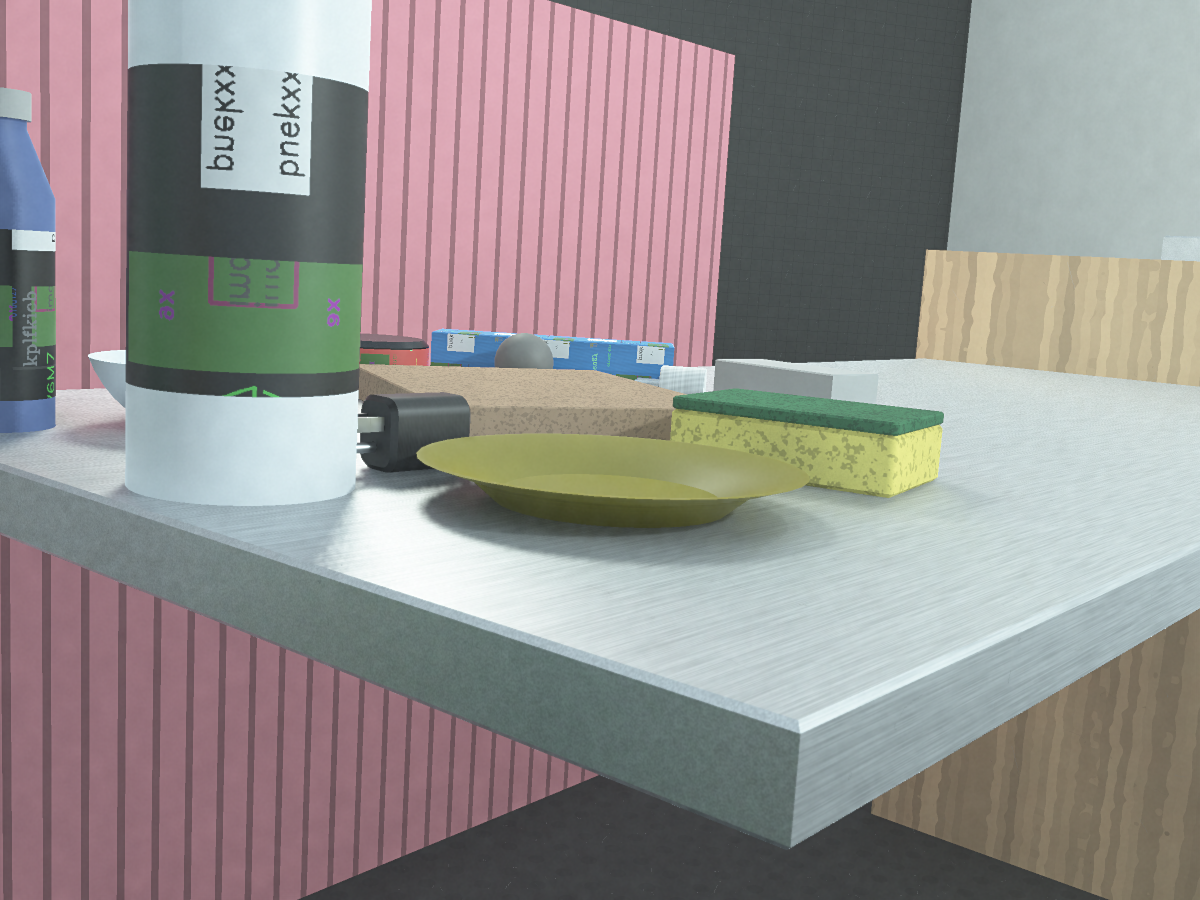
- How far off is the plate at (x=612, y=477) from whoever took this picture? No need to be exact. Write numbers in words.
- fifty-five centimetres
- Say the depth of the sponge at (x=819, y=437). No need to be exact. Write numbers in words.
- fifty-seven centimetres
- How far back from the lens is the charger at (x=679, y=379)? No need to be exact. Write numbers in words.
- eighty-nine centimetres
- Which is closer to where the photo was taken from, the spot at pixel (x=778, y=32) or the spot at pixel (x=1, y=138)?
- the spot at pixel (x=1, y=138)
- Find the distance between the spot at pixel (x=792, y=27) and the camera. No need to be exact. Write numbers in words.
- four hundred one centimetres
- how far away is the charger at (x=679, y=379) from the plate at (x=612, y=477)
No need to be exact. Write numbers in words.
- thirty-six centimetres
